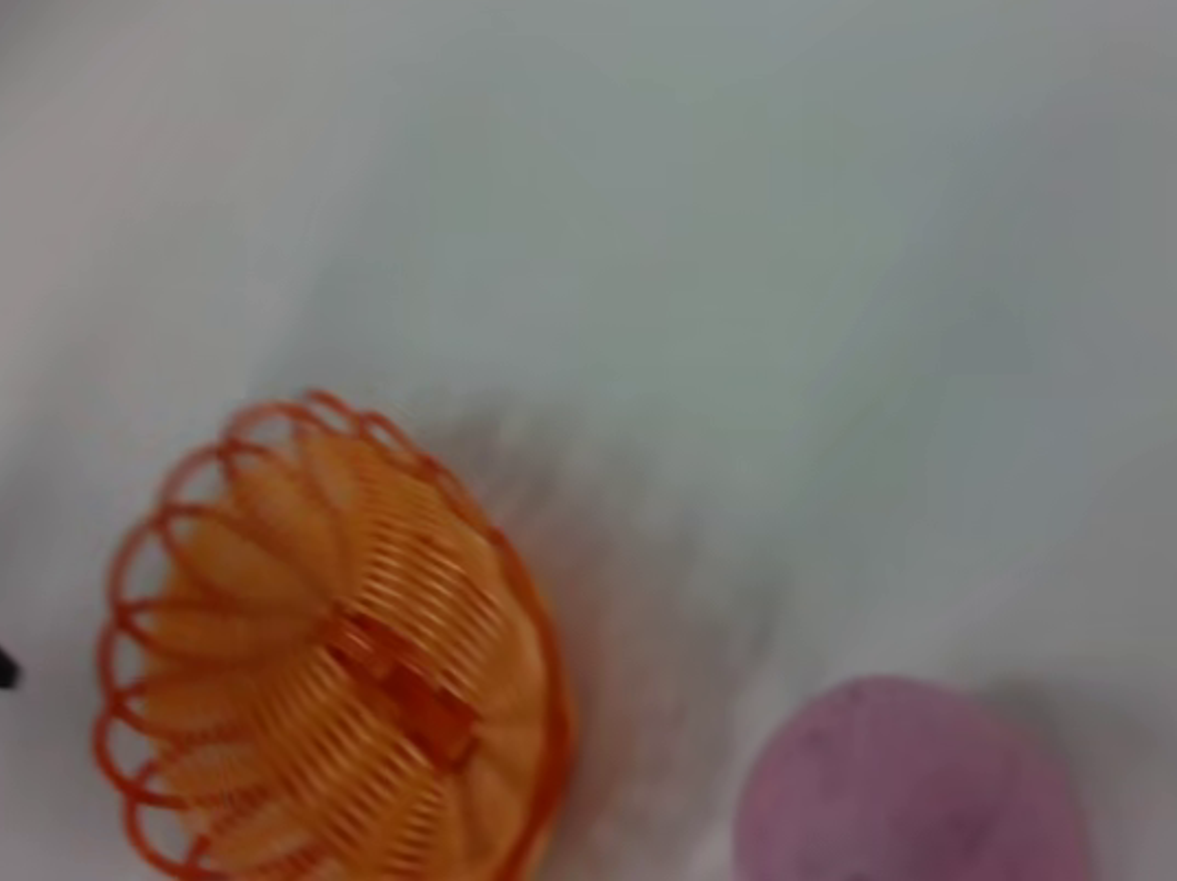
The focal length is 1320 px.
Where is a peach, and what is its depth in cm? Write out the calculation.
Location: (910, 805)
Edge pixels: (748, 783), (1070, 783)
Span in the image = 1070 - 748 = 322 px
Real span ~ 6.1 cm
Distance from the camera = focal length * real span / span in the image = 1320 * 6.1 / 322 = 25.0 cm
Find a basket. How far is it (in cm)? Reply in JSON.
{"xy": [325, 662], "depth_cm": 37.3}
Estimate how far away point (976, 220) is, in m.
0.329
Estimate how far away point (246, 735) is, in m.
0.368
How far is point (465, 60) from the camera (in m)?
0.473
